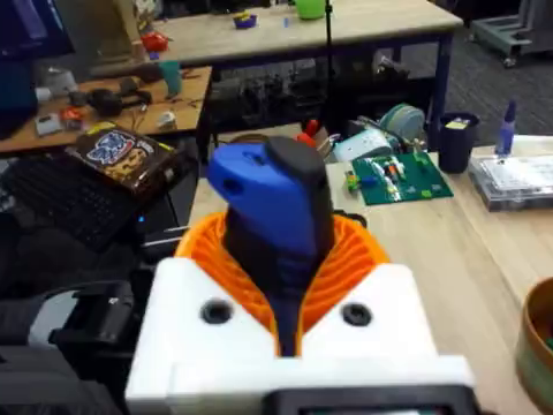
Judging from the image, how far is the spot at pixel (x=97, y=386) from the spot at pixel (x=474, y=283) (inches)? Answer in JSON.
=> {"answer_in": 20.3}
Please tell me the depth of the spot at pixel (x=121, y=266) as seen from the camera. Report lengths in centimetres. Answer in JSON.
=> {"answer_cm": 207.9}
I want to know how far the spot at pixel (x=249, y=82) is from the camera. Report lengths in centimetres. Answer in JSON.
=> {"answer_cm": 280.7}
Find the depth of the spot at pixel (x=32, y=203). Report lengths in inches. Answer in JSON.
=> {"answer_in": 37.4}
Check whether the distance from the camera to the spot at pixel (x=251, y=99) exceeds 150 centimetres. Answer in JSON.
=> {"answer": true}
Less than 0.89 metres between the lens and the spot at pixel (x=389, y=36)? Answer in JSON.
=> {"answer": false}
